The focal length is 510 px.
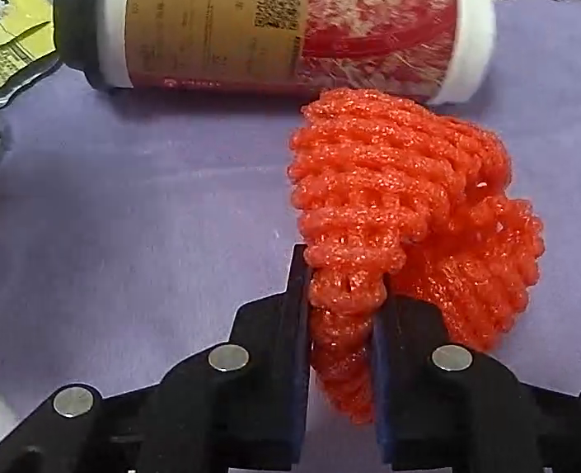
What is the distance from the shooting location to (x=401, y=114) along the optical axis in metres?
0.12

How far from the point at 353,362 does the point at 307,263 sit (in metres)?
0.02

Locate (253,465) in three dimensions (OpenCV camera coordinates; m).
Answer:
(-0.006, 0.036, 0.074)

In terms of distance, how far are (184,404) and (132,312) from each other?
4.04 inches

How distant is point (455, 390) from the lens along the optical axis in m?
0.07

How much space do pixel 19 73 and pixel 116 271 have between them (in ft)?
0.42

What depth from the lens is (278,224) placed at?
7.46 inches

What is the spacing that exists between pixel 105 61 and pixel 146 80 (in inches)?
0.78

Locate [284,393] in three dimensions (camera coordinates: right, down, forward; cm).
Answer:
(-0.1, 2.5, 7.9)

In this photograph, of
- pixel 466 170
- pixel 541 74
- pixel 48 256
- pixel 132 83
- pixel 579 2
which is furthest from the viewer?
pixel 579 2

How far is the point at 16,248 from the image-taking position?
0.18m

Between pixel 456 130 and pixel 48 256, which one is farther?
pixel 48 256

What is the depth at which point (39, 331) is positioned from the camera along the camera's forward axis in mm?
160

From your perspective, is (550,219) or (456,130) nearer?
(456,130)

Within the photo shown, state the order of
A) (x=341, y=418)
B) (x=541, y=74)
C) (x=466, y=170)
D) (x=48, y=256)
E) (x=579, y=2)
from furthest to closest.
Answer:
(x=579, y=2), (x=541, y=74), (x=48, y=256), (x=341, y=418), (x=466, y=170)

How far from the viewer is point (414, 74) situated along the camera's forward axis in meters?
0.20

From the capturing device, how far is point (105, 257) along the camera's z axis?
178mm

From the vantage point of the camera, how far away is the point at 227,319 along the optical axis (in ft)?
0.55

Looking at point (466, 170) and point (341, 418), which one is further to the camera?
point (341, 418)

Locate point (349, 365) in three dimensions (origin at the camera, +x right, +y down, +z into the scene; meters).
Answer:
(0.011, 0.027, 0.102)

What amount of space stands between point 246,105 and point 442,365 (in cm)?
17.3

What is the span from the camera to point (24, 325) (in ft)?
0.53
